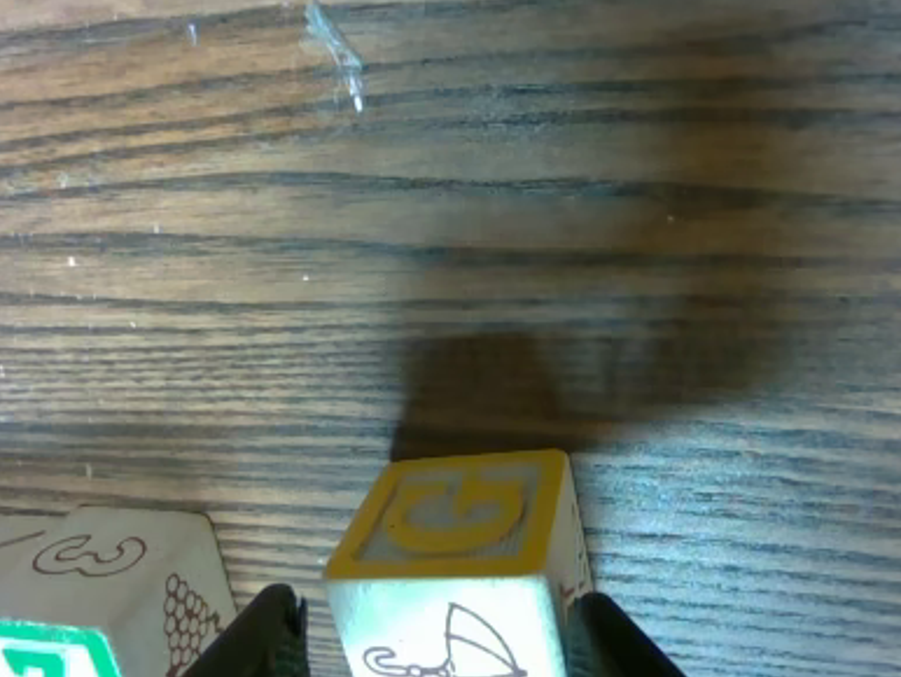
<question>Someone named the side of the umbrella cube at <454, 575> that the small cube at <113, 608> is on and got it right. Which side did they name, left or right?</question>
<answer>left</answer>
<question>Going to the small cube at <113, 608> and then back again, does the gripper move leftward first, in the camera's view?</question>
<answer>yes</answer>
